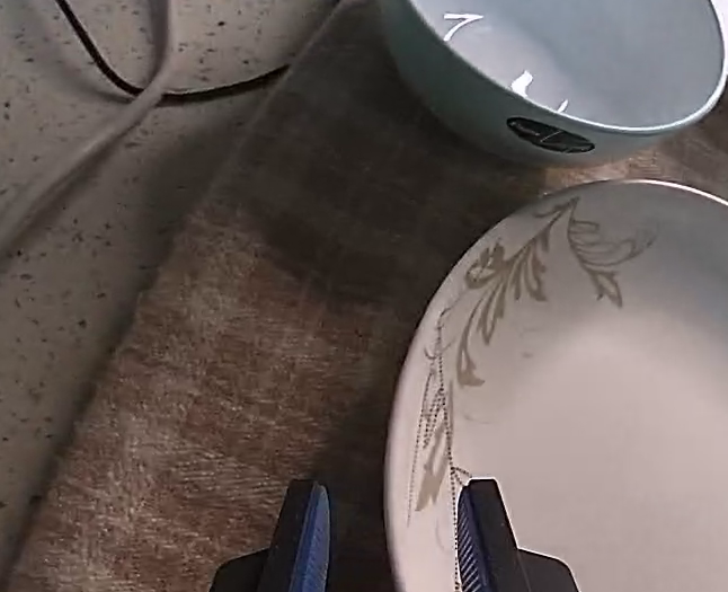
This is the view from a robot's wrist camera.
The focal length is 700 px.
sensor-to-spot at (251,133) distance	20.0 centimetres.
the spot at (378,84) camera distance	21.8 centimetres.
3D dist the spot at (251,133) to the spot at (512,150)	7.6 centimetres.
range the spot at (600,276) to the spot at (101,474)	15.0 centimetres.
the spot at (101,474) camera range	15.7 centimetres.
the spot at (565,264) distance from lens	19.3 centimetres.
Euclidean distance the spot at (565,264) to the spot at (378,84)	8.4 centimetres.
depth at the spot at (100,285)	20.4 centimetres.
